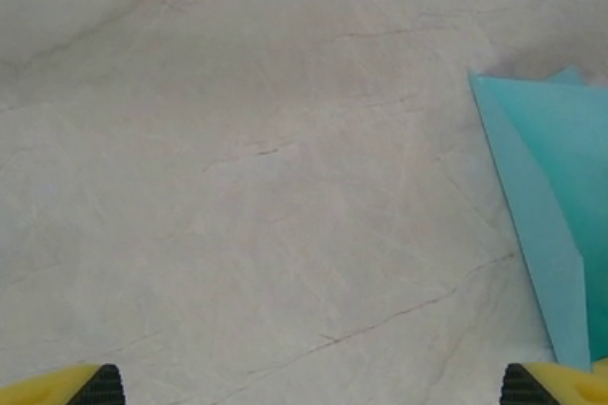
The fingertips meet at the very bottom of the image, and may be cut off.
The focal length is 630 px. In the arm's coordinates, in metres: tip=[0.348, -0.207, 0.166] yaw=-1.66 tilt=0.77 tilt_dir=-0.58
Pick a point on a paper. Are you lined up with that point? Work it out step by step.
Paper: at (581, 151)
Spot straight below the gripper: (139, 335)
Offset right in the image ≈ 0.206 m
Offset up in the image ≈ 0.080 m
Image right, in the arm's axes = (cos(yaw), sin(yaw)) = (cos(-1.66), sin(-1.66)) = (-0.089, -0.996)
Image up, in the arm's axes = (-sin(yaw), cos(yaw)) = (0.996, -0.089)
Move = offset right × image right + offset up × image up = 0.206 × (-0.089, -0.996) + 0.080 × (0.996, -0.089) = (0.061, -0.212) m
Target = tip + move = (0.348, -0.207) + (0.061, -0.212) = (0.409, -0.419) m
Distance to move = √(0.061² + (-0.212)²) = 0.221 m
Lined up (within 0.02 m)? 0.221 ≥ 0.02, so no
